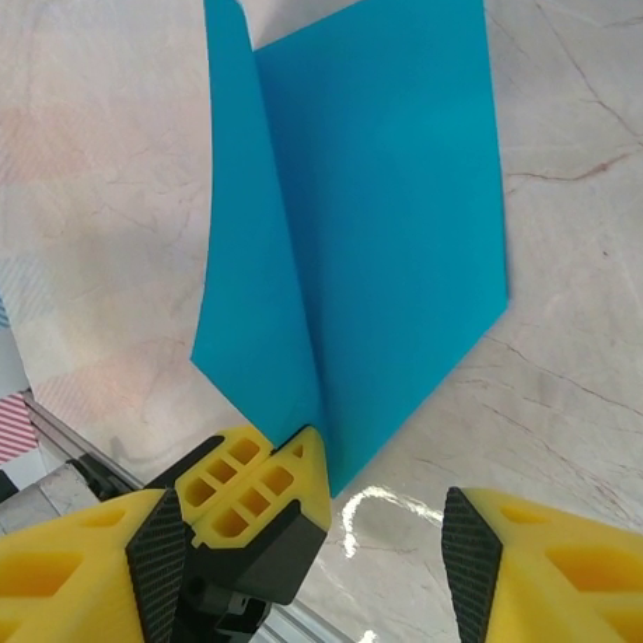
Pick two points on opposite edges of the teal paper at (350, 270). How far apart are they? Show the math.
True size ≈ 18.3 cm
Endpoints: (350, 7), (350, 479)
Size in pixels = 479 - 7 = 472 px
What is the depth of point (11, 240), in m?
0.53
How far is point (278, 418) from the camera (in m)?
0.21
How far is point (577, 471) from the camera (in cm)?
16.1
